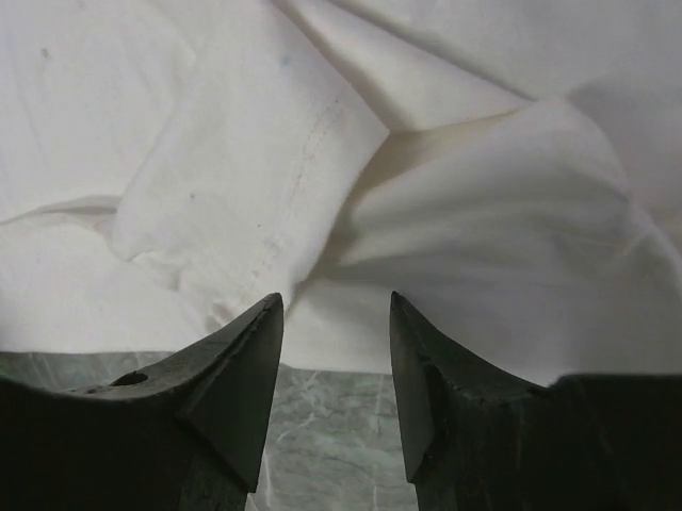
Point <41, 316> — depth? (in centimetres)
~33.8 centimetres
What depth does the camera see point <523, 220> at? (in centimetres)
~12.0 centimetres
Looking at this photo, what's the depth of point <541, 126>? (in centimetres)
~10.0 centimetres
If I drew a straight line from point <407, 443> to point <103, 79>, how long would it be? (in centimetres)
~19.6 centimetres
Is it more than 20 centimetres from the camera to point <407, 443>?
no
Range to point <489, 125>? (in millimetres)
~111 millimetres
